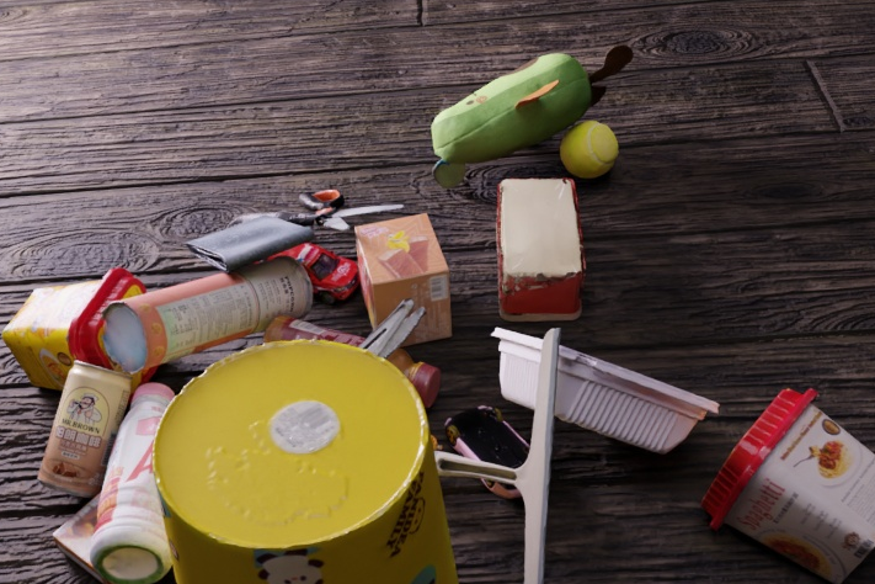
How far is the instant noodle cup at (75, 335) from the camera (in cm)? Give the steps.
Edge pixels: (10, 351), (146, 290)
Actual size ≈ 14.8 cm
Size in pixels = √((146 − 10)² + (351 − 290)²) = 149 px
Focal length ≈ 1130 px
Depth = focal length × actual size / size in pixels = 1130 × 14.8 / 149 = 112.2 cm
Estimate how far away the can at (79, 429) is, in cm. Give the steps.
Edge pixels: (104, 368), (63, 493)
Actual size ≈ 11.9 cm
Size in pixels = √((104 − 63)² + (493 − 368)²) = 132 px
Depth = focal length × actual size / size in pixels = 1130 × 11.9 / 132 = 101.9 cm
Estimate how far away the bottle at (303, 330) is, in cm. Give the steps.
Edge pixels: (271, 321), (440, 389)
Actual size ≈ 17.5 cm
Size in pixels = √((440 − 271)² + (389 − 321)²) = 182 px
Depth = focal length × actual size / size in pixels = 1130 × 17.5 / 182 = 108.7 cm
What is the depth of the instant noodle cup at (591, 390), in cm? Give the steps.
Edge pixels: (492, 332), (718, 413)
Actual size ≈ 20.8 cm
Size in pixels = √((718 − 492)² + (413 − 332)²) = 240 px
Depth = focal length × actual size / size in pixels = 1130 × 20.8 / 240 = 97.9 cm
